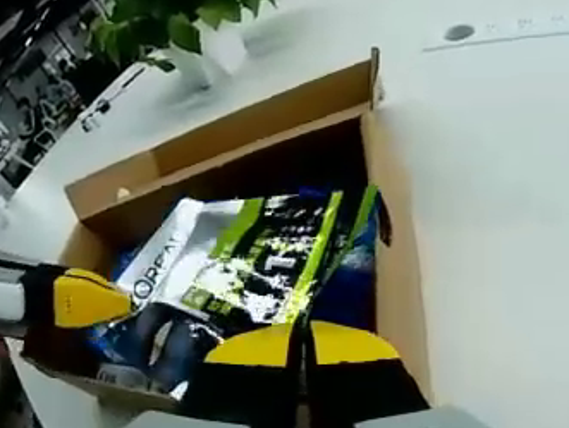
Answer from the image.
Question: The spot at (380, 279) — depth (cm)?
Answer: approximately 13 cm

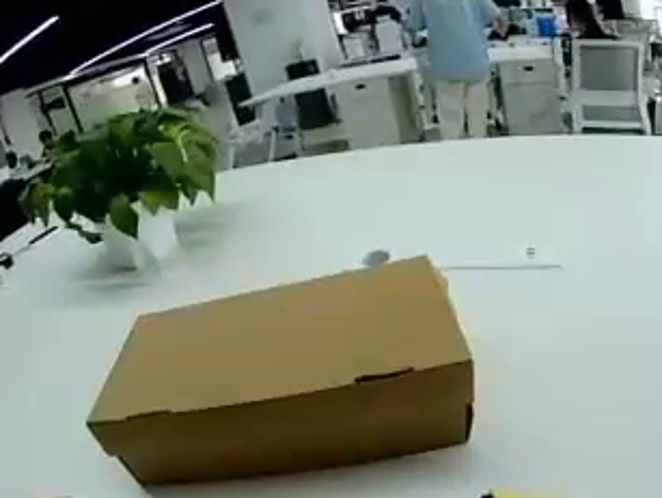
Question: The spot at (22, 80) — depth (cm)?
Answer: approximately 512 cm

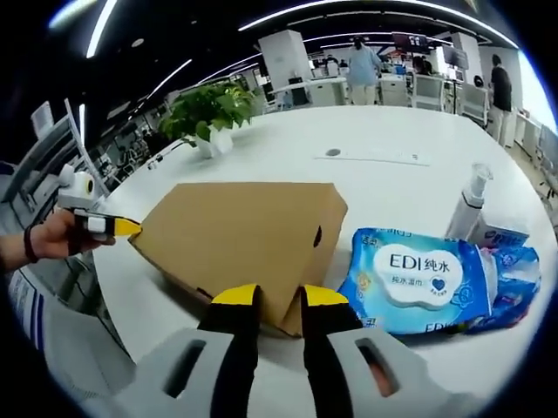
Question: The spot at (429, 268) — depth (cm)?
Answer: approximately 13 cm

